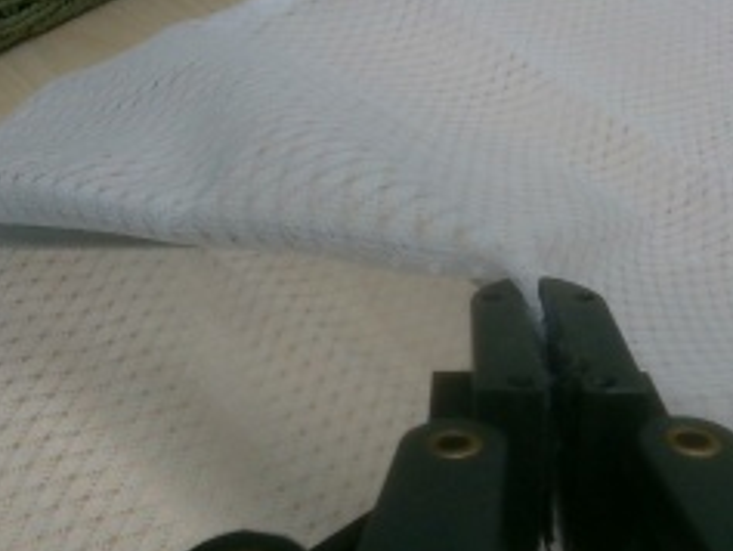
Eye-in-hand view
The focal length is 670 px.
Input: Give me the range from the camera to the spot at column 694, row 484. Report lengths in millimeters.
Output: Looks like 59 mm.
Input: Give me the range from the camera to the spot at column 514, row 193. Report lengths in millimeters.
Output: Looks like 236 mm.
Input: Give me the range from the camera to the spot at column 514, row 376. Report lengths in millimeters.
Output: Looks like 79 mm.
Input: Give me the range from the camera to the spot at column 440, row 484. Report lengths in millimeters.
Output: Looks like 63 mm.
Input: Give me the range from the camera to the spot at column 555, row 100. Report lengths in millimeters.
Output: Looks like 267 mm.
